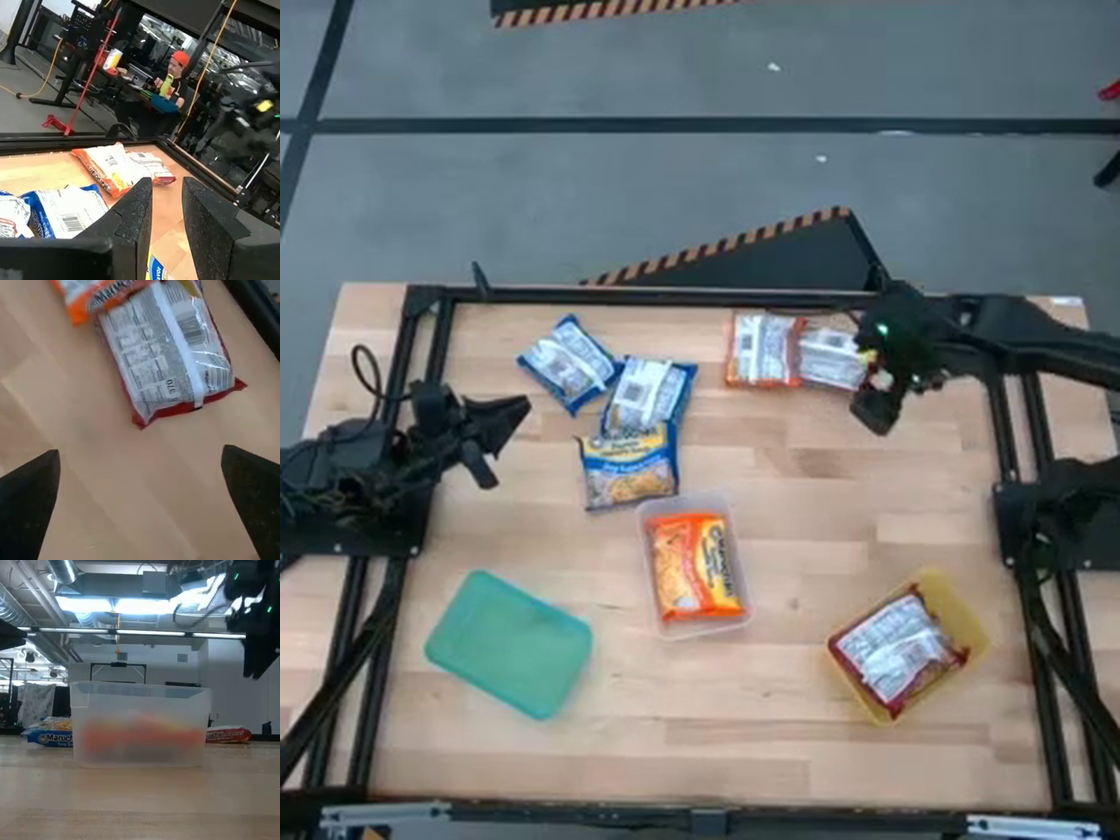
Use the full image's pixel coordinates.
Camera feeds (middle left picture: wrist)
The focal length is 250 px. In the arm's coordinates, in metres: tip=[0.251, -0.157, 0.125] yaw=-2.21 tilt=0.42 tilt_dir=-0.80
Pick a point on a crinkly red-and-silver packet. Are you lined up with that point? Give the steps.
Crinkly red-and-silver packet: at (166, 346)
Where the gripper would land: (115, 447)
Gap right in the image ≈ 0.043 m
Gap up in the image ≈ 0.092 m
Image right, in the arm's axes = (cos(yaw), sin(yaw)) = (cos(-2.21), sin(-2.21)) = (-0.597, -0.803)
Image up, in the arm's axes = (-sin(yaw), cos(yaw)) = (0.803, -0.597)
Move = gap right × image right + gap up × image up = 0.043 × (-0.597, -0.803) + 0.092 × (0.803, -0.597) = (0.048, -0.089) m
New position = tip + move = (0.251, -0.157) + (0.048, -0.089) = (0.299, -0.246) m
Length of the move = √(0.048² + (-0.089)²) = 0.101 m
Lined up (within 0.02 m)? 0.101 ≥ 0.02, so no
